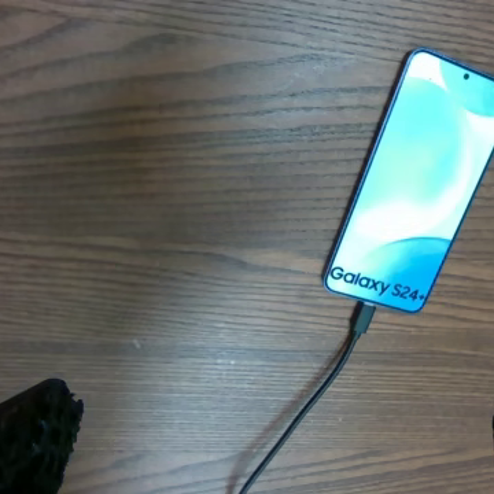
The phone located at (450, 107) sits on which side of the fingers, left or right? right
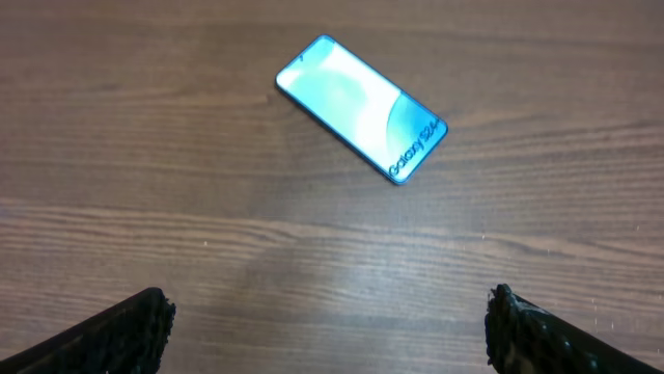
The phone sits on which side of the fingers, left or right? right
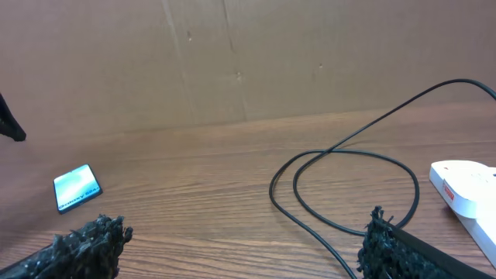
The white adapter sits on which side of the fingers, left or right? right
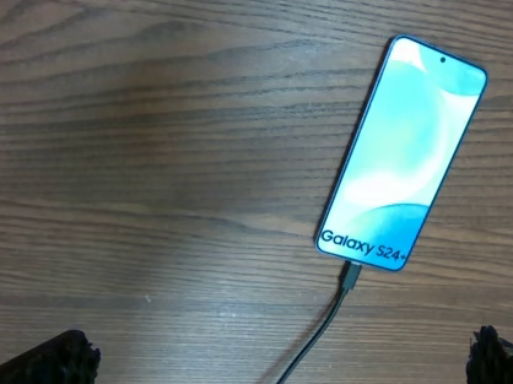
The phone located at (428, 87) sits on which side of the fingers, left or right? right
